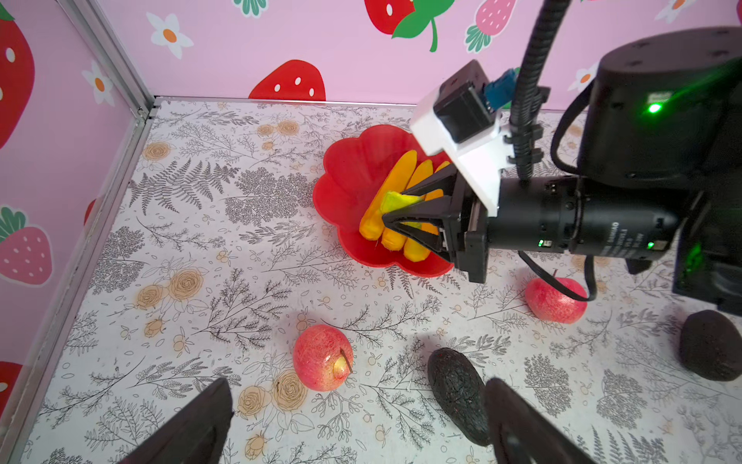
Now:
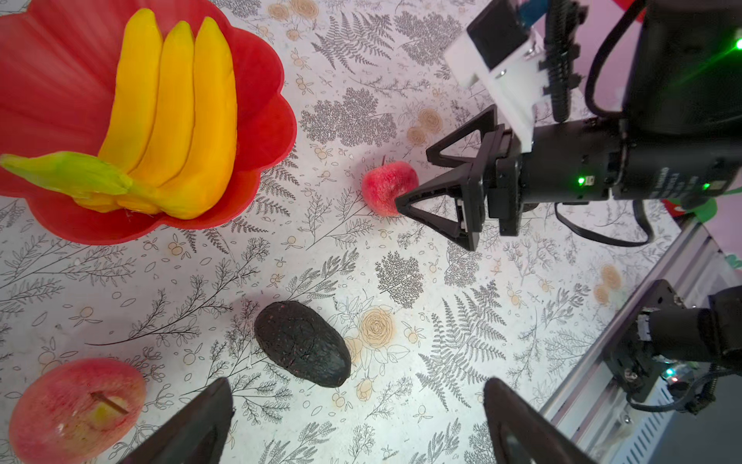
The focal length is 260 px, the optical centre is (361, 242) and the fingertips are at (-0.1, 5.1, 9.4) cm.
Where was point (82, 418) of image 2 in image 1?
[333, 360]
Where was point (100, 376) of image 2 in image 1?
[343, 341]
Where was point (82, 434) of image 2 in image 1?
[330, 370]
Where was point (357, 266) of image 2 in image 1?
[508, 353]
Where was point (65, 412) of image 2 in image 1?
[330, 352]
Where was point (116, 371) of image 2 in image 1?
[346, 343]
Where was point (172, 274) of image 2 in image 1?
[376, 298]
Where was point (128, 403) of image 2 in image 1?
[347, 367]
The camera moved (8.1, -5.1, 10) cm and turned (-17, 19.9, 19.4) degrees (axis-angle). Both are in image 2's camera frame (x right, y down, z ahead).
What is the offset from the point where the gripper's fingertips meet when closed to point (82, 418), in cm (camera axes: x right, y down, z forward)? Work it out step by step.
In image 1: (333, 360)
Lens distortion: small
Without the rotation = (333, 360) rotated by (17, -19.9, -19.4) degrees = (272, 299)
Parallax in x = 272 - 82 = 190 px
Pixels from centre = 272 - 361 = -89 px
Depth = (focal length · move right - pixels from centre · move ahead) / parallax = (260 · 8.1 - (-89) · 10) / 190 = (2106 - (-890)) / 190 = 2996 / 190 = 15.8 cm
Right of the camera ≈ -17.1 cm
Down from the camera ≈ 10.0 cm
Offset = (right, down, depth) - fingertips = (-17.1, 10.0, 15.8) - (-0.1, 5.1, 9.4) = (-17.0, 4.9, 6.4) cm
Between the fingers? no
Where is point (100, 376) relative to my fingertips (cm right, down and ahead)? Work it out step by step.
In image 1: (343, 341)
Lens distortion: small
Without the rotation = (343, 341) rotated by (17, -19.9, -19.4) degrees = (274, 279)
Parallax in x = 274 - 100 = 174 px
Pixels from centre = 274 - 361 = -87 px
Depth = (focal length · move right - pixels from centre · move ahead) / parallax = (260 · 8.1 - (-87) · 10) / 174 = (2106 - (-870)) / 174 = 2976 / 174 = 17.1 cm
Right of the camera ≈ -17.2 cm
Down from the camera ≈ 8.3 cm
Offset = (right, down, depth) - fingertips = (-17.2, 8.3, 17.1) - (-0.1, 5.1, 9.4) = (-17.1, 3.2, 7.7) cm
Between the fingers? no
